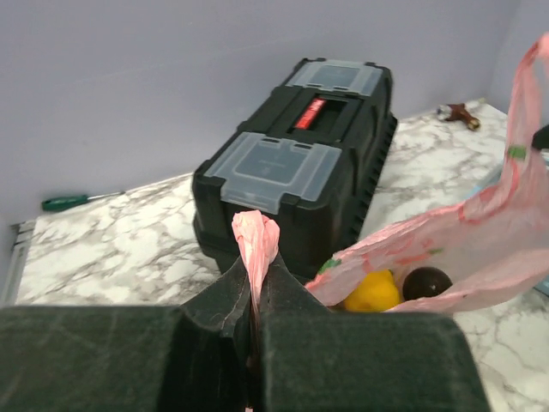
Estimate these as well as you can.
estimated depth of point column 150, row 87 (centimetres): 61.5
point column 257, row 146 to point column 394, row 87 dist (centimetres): 50.5
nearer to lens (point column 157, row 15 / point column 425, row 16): point column 157, row 15
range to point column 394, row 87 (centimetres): 78.8
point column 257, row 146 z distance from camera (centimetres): 43.9
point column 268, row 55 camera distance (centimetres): 64.9
